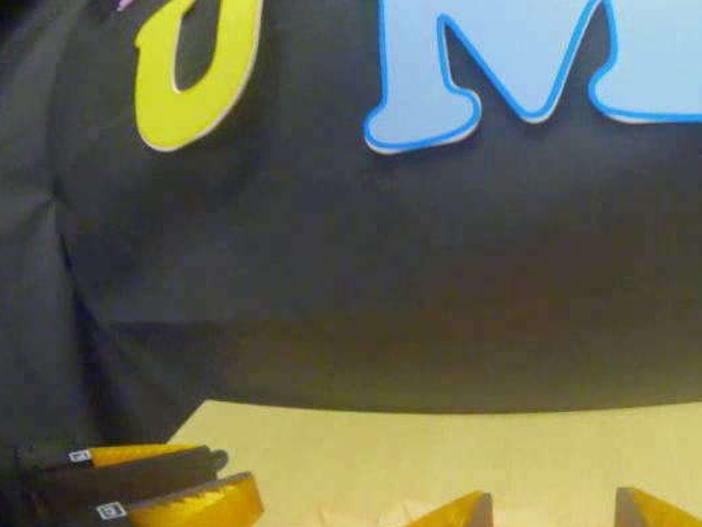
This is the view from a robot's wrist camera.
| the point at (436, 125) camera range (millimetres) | 366 |
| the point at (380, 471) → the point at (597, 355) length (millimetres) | 295 |
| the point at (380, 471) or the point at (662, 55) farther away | point at (380, 471) |
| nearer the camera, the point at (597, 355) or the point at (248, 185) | point at (597, 355) |
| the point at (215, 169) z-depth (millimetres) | 519 |
